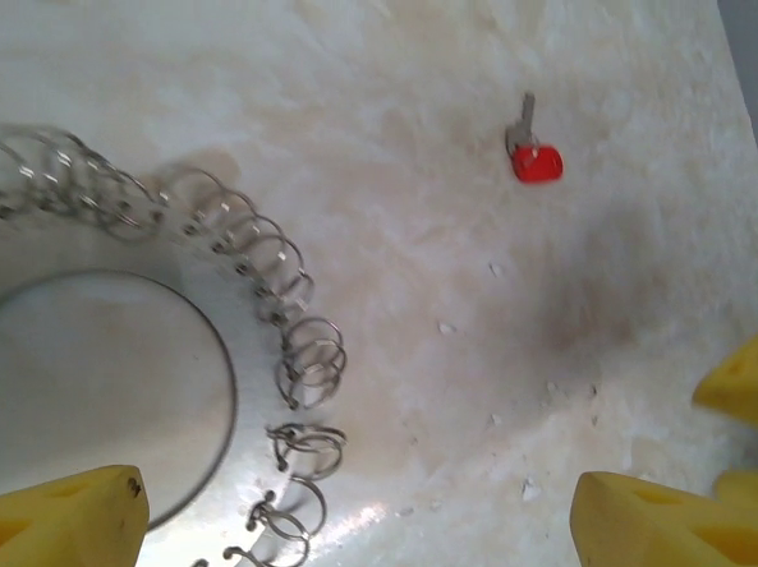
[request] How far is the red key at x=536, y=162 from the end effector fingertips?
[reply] ~25.5 cm.
